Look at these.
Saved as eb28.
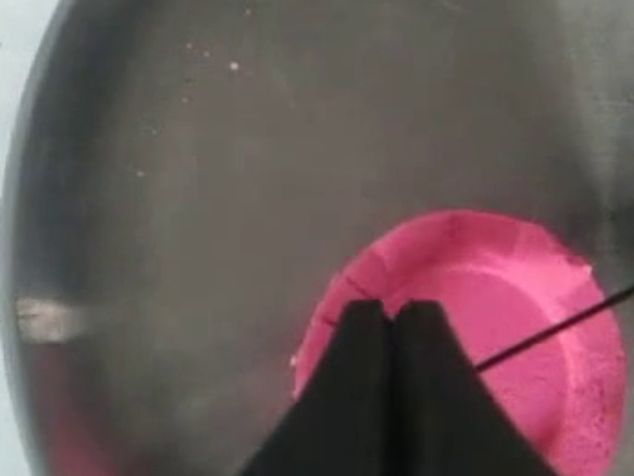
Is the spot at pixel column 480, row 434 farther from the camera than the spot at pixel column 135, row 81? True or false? false
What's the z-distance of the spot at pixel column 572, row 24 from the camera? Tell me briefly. About 210 mm.
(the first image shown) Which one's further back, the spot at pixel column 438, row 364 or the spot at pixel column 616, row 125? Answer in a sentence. The spot at pixel column 616, row 125 is deeper.
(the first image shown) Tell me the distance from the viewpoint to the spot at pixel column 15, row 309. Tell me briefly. Approximately 202 mm.
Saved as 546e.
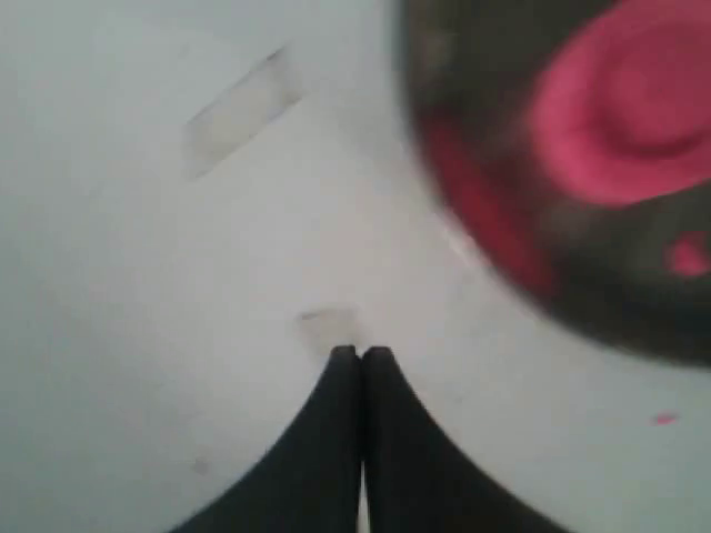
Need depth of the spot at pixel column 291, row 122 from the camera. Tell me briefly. Close to 214 mm.
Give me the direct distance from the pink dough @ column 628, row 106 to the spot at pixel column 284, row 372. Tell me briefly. Around 162 mm.
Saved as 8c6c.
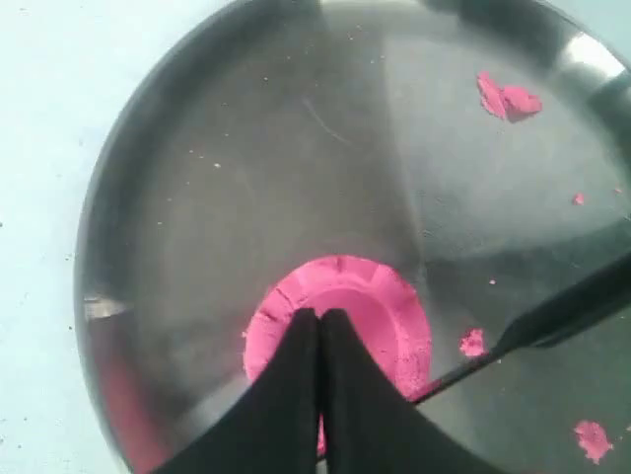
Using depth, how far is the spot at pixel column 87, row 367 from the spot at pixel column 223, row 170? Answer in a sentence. It comes to 88 mm.
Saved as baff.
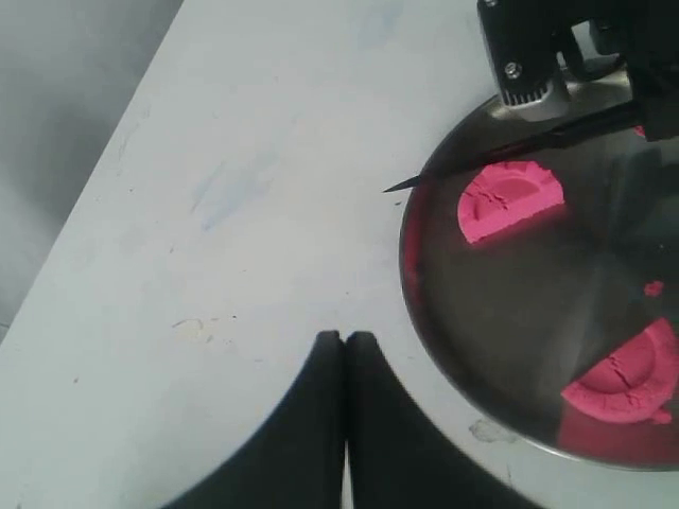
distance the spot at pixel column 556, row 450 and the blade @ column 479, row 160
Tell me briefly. Looks like 191 mm.
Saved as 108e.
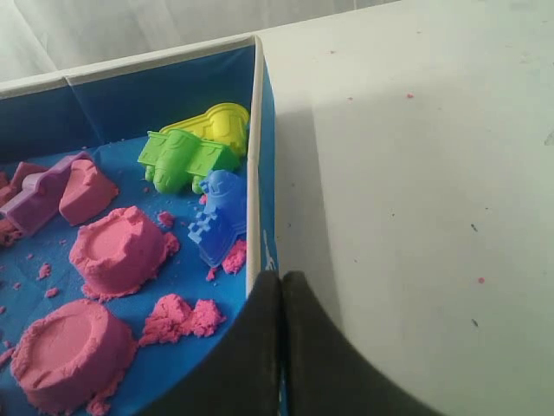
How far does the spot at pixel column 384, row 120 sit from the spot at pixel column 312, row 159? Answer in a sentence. My estimate is 82 mm.
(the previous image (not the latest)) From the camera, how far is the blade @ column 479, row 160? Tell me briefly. Approximately 372 mm.
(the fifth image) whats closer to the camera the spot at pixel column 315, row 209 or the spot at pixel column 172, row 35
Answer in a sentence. The spot at pixel column 315, row 209 is nearer the lens.
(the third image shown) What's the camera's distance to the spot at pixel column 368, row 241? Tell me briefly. 198 mm from the camera.
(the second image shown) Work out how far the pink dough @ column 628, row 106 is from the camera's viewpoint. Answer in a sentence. The camera is 191 mm from the pink dough @ column 628, row 106.
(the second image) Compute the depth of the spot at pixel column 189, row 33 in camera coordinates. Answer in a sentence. That's 219 mm.
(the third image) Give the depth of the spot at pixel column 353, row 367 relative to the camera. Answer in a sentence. The spot at pixel column 353, row 367 sits about 87 mm away.
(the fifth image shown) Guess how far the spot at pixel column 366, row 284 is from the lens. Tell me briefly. Close to 256 mm.
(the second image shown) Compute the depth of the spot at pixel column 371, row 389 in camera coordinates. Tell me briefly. Roughly 95 mm from the viewpoint.
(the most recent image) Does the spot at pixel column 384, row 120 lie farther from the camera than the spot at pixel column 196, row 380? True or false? true
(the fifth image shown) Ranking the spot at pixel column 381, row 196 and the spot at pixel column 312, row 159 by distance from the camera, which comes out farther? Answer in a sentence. The spot at pixel column 312, row 159 is deeper.
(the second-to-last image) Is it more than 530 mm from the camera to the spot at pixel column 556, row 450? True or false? false
